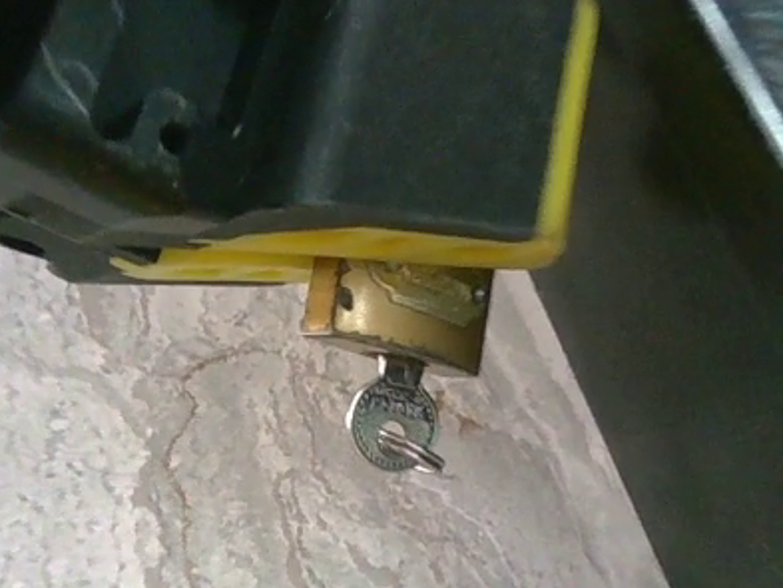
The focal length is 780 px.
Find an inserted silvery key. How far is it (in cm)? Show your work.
Location: (393, 423)
Edge pixels: (384, 357), (398, 472)
Span in pixels = √((398 - 384)² + (472 - 357)²) = 116 px
Real span ≈ 1.8 cm
Depth = focal length × real span / span in pixels = 780 × 1.8 / 116 = 12.1 cm
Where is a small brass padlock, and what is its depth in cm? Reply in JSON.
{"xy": [395, 313], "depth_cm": 11.4}
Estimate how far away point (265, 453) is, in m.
0.156
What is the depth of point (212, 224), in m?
0.070
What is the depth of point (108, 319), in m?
0.161
